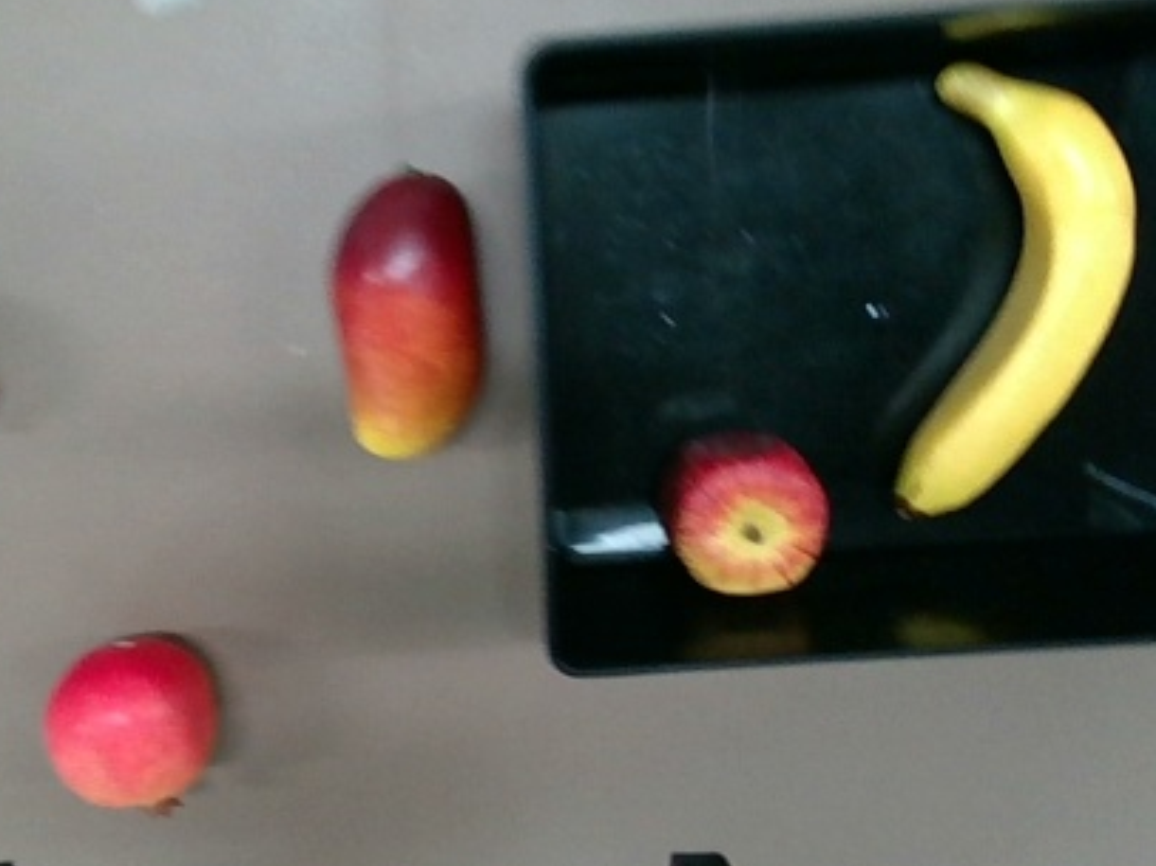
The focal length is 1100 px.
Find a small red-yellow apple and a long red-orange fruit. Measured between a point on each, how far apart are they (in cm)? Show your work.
Small red-yellow apple: pixel (742, 498), depth ~ 45.5 cm
Long red-orange fruit: pixel (401, 271), depth ~ 43.7 cm
Gap in the image plane ~ 16.7 cm
Depth gap = 45.5 - 43.7 = 1.8 cm
Total distance = sqrt(gap in the image plane**2 + depth gap**2) = sqrt(16.7**2 + 1.8**2) = 16.8 cm
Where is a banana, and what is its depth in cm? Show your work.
Position in the image: (1026, 367)
Edges: (1004, 476), (1042, 86)
Size in the image = sqrt((1042 - 1004)**2 + (476 - 86)**2) = 392 px
Real size ~ 16.3 cm
Depth = focal length * real size / size in the image = 1100 * 16.3 / 392 = 45.7 cm
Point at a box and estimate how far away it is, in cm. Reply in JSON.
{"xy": [773, 239], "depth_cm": 48.8}
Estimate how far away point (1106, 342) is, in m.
0.497
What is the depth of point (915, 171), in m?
0.478
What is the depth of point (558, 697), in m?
0.552
